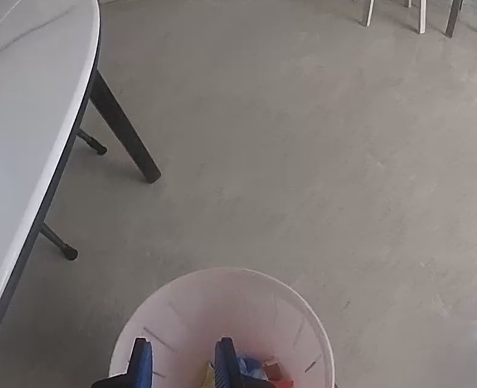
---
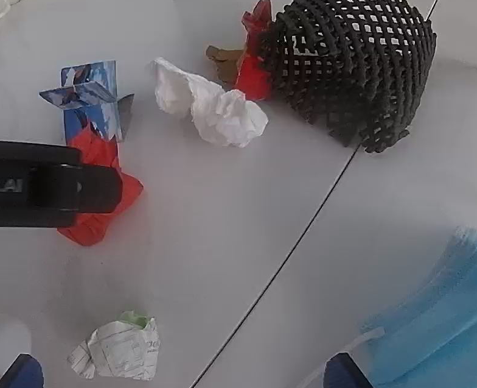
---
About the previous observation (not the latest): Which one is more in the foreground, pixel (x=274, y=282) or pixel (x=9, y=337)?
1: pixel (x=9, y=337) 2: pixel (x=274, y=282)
2: pixel (x=274, y=282)
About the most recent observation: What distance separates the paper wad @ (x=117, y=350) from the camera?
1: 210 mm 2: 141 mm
2: 141 mm
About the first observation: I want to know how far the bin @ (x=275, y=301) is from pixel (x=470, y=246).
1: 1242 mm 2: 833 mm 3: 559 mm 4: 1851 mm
2: 833 mm
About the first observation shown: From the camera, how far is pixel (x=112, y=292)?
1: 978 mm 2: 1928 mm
1: 978 mm
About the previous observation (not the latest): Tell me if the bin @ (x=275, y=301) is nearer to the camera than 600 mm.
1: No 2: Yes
2: Yes
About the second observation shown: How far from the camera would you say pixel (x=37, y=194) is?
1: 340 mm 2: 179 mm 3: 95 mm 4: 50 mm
3: 95 mm
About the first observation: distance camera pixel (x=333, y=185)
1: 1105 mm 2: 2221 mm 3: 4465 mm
1: 1105 mm
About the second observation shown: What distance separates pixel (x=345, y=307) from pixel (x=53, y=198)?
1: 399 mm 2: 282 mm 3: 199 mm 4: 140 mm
4: 140 mm
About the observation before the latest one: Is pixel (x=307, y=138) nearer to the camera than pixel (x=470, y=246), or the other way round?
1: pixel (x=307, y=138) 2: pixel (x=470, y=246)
2: pixel (x=470, y=246)
